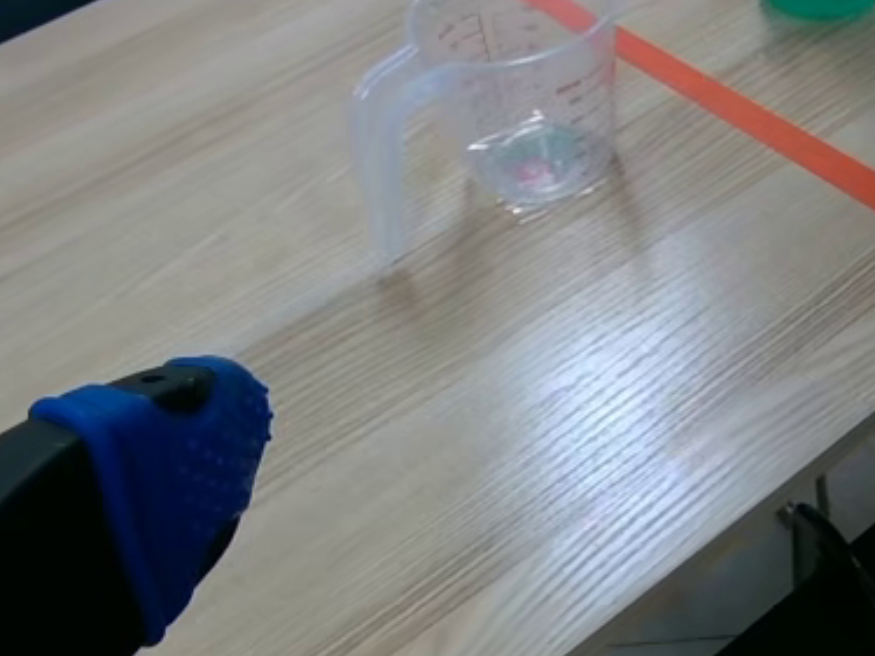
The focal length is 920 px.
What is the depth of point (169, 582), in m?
0.09
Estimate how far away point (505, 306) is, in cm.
39.4
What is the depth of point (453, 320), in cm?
39.3
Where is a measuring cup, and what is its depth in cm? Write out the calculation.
Pixel: (516, 80)
Opposite edges: (353, 141), (612, 47)
Size in the image = √((612 − 353)² + (141 − 47)²) = 276 px
Physical size ≈ 11.5 cm
Distance from the camera = focal length × physical size / size in the image = 920 × 11.5 / 276 = 38.3 cm
